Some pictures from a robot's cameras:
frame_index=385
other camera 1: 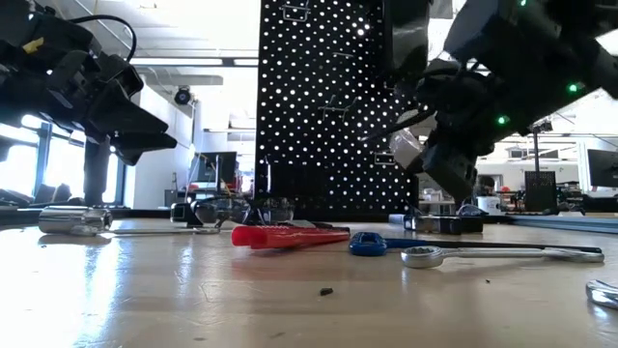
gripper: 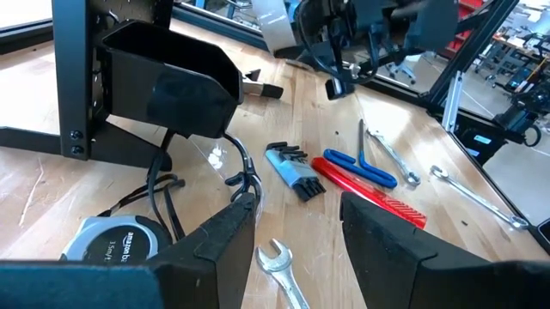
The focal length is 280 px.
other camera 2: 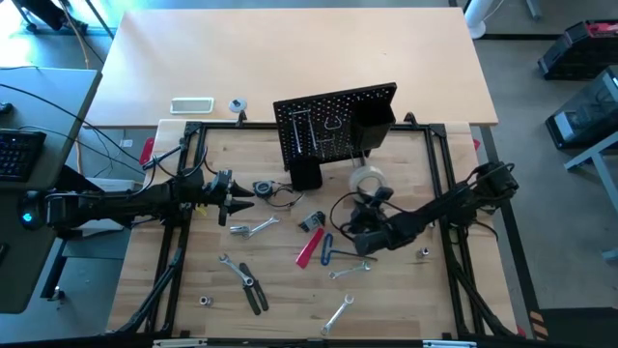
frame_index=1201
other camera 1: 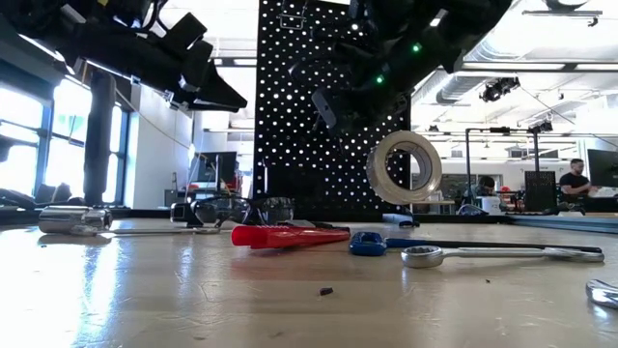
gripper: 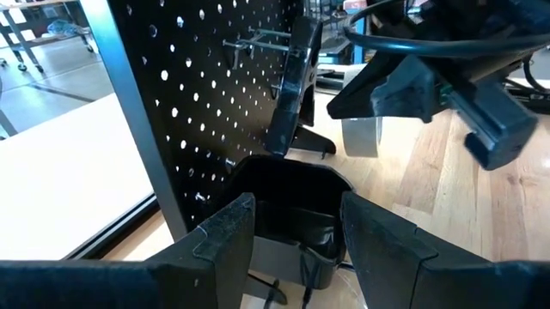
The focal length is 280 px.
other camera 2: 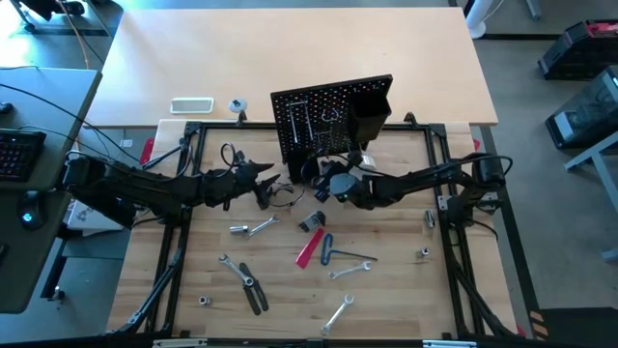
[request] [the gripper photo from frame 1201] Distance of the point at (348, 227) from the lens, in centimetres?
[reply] 9.7cm or so.
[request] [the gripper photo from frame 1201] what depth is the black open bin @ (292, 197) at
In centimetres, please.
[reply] Depth: 28.4cm.
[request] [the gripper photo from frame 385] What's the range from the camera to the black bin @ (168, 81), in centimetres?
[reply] Depth: 19.4cm.
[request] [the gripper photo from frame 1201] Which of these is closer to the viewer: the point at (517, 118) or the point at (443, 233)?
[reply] The point at (517, 118), it seems.
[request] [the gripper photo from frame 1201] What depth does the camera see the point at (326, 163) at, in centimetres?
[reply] It's about 43.1cm away.
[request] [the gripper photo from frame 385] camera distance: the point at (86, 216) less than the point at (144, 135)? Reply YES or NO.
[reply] YES
